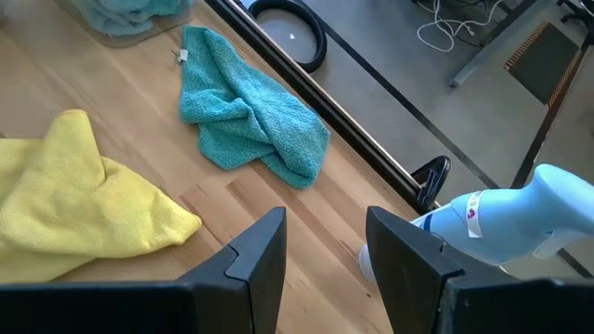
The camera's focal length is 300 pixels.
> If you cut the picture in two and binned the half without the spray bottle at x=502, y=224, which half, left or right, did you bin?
left
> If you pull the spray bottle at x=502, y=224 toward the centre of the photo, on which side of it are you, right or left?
left
